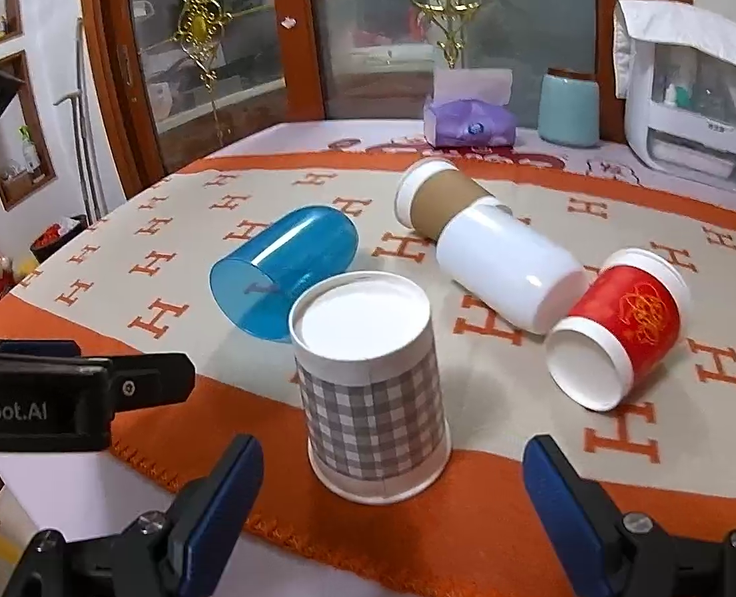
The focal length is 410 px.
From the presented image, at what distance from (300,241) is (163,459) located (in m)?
0.16

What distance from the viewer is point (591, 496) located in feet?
0.26

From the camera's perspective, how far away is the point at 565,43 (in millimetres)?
612

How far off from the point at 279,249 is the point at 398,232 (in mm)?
147

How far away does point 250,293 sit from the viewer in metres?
0.26

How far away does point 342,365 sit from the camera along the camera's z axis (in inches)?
5.15

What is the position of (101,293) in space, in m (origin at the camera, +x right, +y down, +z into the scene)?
(-0.277, -0.011, 0.358)

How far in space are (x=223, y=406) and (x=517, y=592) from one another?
0.611 ft

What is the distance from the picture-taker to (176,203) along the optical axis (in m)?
0.54

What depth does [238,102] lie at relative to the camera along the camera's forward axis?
3.371ft

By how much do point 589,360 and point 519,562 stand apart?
0.340 feet

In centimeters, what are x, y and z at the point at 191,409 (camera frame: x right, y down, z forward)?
(-10.9, 6.6, 22.6)

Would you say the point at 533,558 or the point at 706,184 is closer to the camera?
the point at 533,558

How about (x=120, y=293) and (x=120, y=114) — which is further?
(x=120, y=114)

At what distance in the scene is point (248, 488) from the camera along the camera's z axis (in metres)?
0.10

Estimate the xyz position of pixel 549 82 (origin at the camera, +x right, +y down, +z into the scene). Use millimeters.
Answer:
(294, -366, 561)

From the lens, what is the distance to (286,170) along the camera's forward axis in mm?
576

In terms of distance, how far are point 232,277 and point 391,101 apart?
28.68 inches

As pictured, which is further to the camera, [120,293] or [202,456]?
[120,293]

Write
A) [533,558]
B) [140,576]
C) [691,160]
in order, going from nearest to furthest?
[140,576], [533,558], [691,160]

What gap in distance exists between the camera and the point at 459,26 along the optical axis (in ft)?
2.21

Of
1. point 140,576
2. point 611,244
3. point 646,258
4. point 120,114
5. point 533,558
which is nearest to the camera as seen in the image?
point 140,576

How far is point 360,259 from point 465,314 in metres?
0.11
